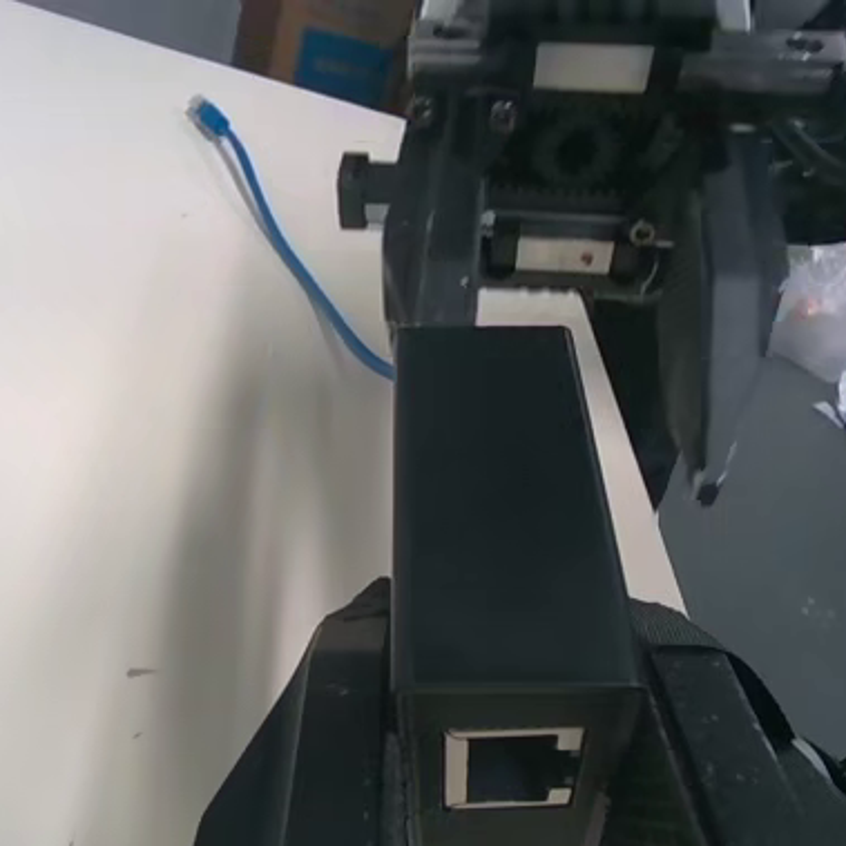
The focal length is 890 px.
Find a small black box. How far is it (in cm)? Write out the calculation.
Location: (516, 686)
Endpoints: (393, 632), (630, 632)
Span in the image = 630 - 393 = 237 px
Physical span ≈ 1.9 cm
Depth = focal length * physical span / span in the image = 890 * 1.9 / 237 = 7.1 cm
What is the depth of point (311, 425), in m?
0.305
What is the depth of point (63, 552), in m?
0.229
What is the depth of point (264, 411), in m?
0.302
